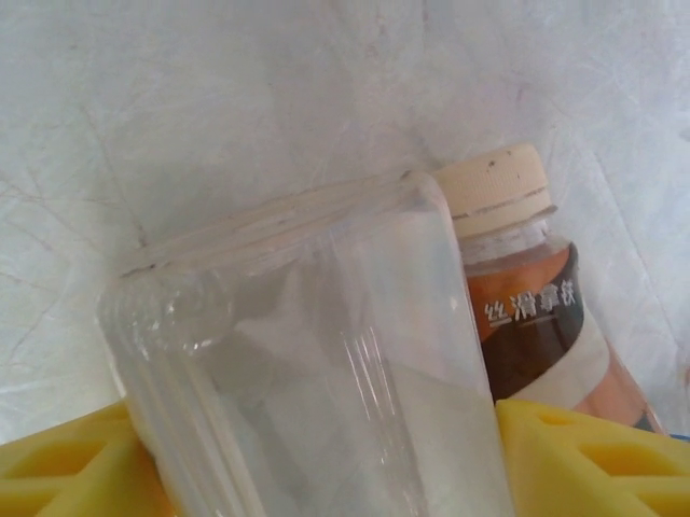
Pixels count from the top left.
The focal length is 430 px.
Operator here: in the gripper camera, should I jog up or down to aim at the brown-labelled cream-capped bottle located at column 528, row 323?
Up.
What left-right shift would put the TCP in line with the brown-labelled cream-capped bottle located at column 528, row 323? Roughly is fine.
Right by 5 cm.
